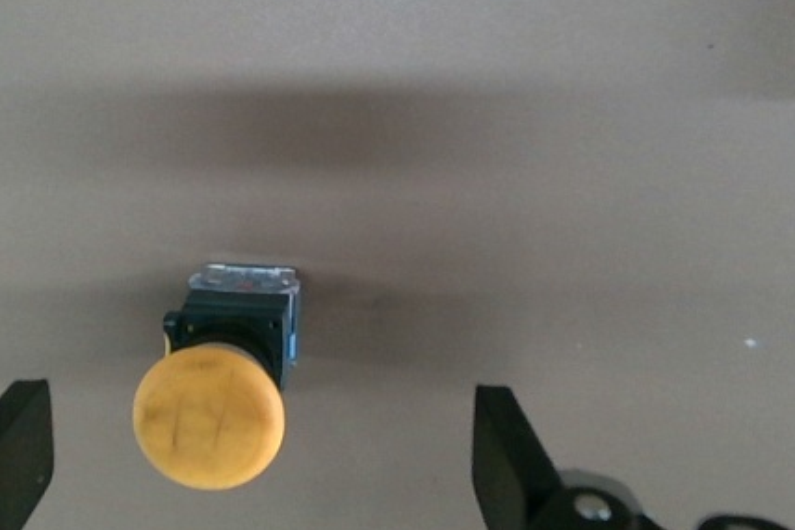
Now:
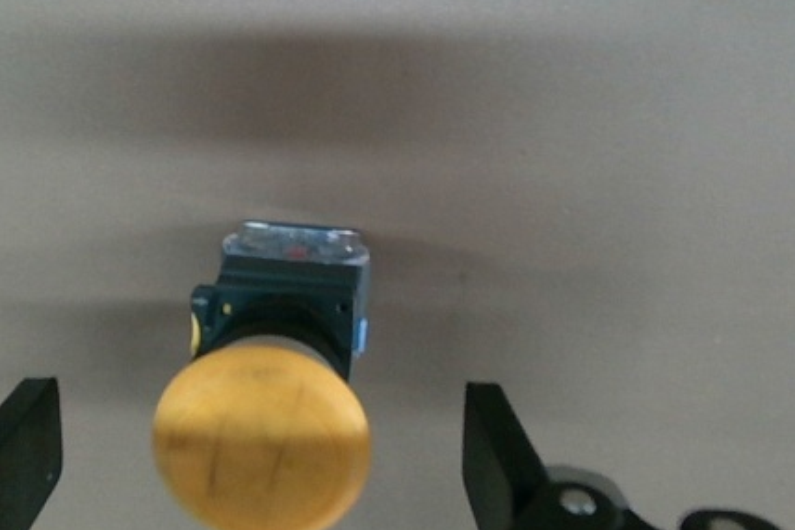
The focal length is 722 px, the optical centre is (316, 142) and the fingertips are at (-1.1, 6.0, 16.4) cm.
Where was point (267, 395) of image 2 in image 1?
[210, 381]
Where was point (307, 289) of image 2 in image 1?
[249, 312]
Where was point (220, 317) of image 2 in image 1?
[185, 334]
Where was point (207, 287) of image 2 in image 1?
[175, 312]
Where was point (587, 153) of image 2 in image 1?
[471, 197]
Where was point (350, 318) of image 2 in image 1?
[280, 332]
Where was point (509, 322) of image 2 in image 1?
[414, 333]
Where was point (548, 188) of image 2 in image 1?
[442, 227]
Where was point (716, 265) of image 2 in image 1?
[573, 284]
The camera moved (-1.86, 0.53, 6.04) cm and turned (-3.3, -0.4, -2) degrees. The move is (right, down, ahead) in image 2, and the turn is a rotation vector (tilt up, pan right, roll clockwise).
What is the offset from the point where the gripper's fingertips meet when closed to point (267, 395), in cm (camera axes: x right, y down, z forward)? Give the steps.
Match in image 1: (210, 381)
Lens distortion: small
Corrected for the turn = (210, 381) rotated by (3.3, 0.4, 2) degrees = (209, 332)
Shift in y = 332 − 395 = -63 px
Pixels from centre = 332 − 142 = 190 px
Depth = (focal length × move down − pixels from centre × move ahead) ÷ shift = (722 × 0.53 − 190 × 6.04) ÷ (-63) = (382.66 − 1147.6) ÷ (-63) = -764.94 ÷ (-63) = 12.1 cm
Right of the camera = (x − centre x) × depth ÷ focal length = (267 − 316) × 12.1 ÷ 722 = -0.8 cm
Down from the camera = (y − centre y) × depth ÷ focal length = (395 − 142) × 12.1 ÷ 722 = 4.2 cm
Offset = (right, down, depth) − fingertips = (-0.8, 4.2, 12.1) − (-1.1, 6.0, 16.4) = (0.3, -1.8, -4.3) cm
Would closing now pinch that exact spot? no
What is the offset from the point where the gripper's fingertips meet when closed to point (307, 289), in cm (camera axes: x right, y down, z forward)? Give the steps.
Match in image 1: (249, 312)
Lens distortion: small
Corrected for the turn = (249, 312) rotated by (3.3, 0.4, 2) degrees = (250, 266)
Shift in x = 250 − 307 = -57 px
Pixels from centre = 250 − 316 = -66 px
Depth = (focal length × move right − pixels from centre × move ahead) ÷ shift = (722 × (-1.86) − (-66) × 6.04) ÷ (-57) = (-1342.92 − (-398.64)) ÷ (-57) = -944.28 ÷ (-57) = 16.6 cm
Right of the camera = (x − centre x) × depth ÷ focal length = (307 − 316) × 16.6 ÷ 722 = -0.2 cm
Down from the camera = (y − centre y) × depth ÷ focal length = (289 − 142) × 16.6 ÷ 722 = 3.4 cm
Offset = (right, down, depth) − fingertips = (-0.2, 3.4, 16.6) − (-1.1, 6.0, 16.4) = (0.9, -2.6, 0.2) cm
Would closing now pinch that exact spot? no
